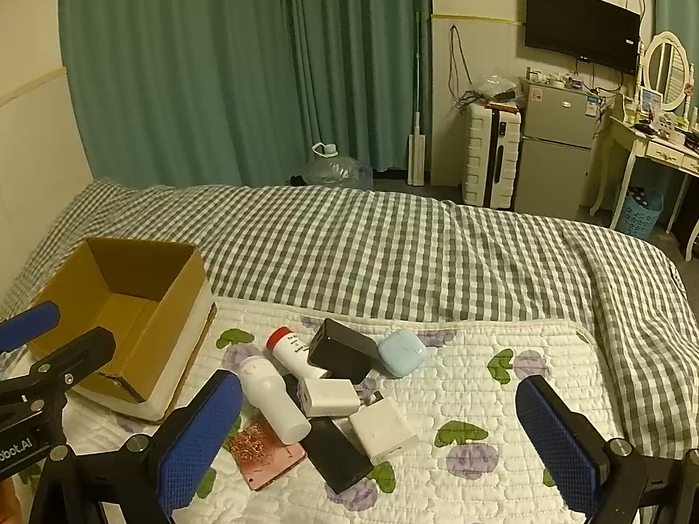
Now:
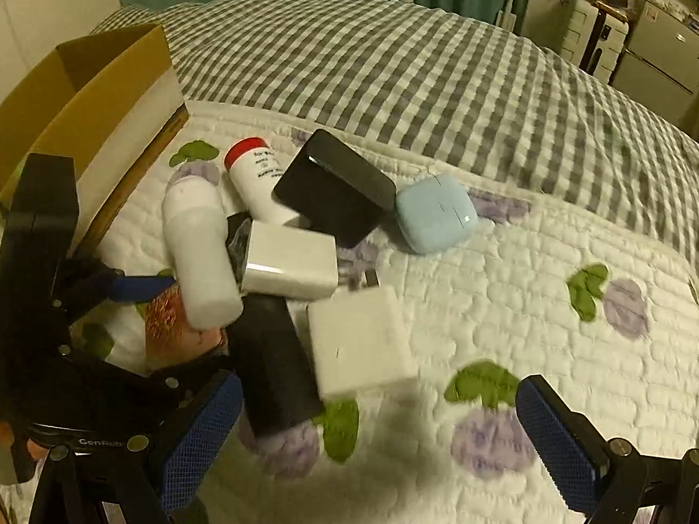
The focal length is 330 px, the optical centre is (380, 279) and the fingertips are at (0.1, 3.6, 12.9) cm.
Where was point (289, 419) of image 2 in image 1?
[354, 479]
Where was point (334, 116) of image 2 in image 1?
[324, 303]
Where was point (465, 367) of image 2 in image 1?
[441, 428]
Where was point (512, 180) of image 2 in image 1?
[442, 318]
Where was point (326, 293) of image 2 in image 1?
[354, 410]
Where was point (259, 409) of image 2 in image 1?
[335, 478]
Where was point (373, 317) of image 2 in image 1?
[386, 413]
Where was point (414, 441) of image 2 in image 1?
[426, 471]
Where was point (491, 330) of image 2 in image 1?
[449, 405]
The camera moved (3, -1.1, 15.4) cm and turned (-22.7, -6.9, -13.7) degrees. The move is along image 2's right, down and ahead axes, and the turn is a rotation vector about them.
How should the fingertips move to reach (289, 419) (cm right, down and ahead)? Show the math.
Match in image 1: (354, 479)
Lens distortion: too large to triangulate
Depth ≈ 14.6 cm
Right of the camera ≈ -4.4 cm
Down from the camera ≈ 6.8 cm
From the fingertips = (right, down, depth) - fingertips = (-4.4, 6.8, 14.6) - (0.1, 3.6, 12.9) = (-4.5, 3.2, 1.7) cm
Would closing now pinch that exact spot? no
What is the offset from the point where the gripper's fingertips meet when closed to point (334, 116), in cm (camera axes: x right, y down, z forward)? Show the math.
Match in image 1: (324, 303)
Lens distortion: too large to triangulate
Depth ≈ 23.6 cm
Right of the camera ≈ -3.7 cm
Down from the camera ≈ -12.8 cm
From the fingertips = (right, down, depth) - fingertips = (-3.7, -12.8, 23.6) - (0.1, 3.6, 12.9) = (-3.8, -16.4, 10.7) cm
Would closing now pinch that exact spot? no
